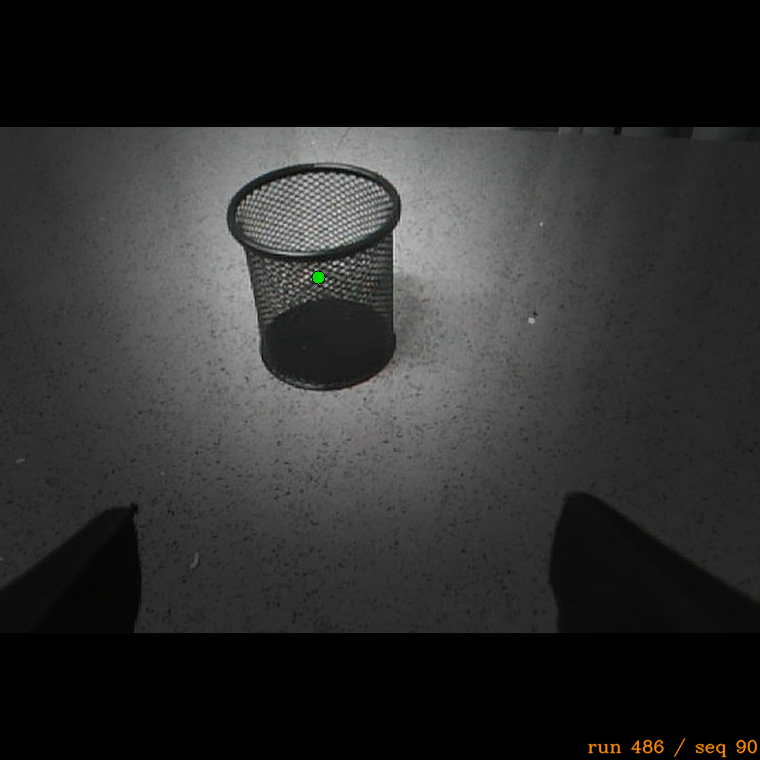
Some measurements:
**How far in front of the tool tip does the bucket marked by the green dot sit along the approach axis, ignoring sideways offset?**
22.4 cm

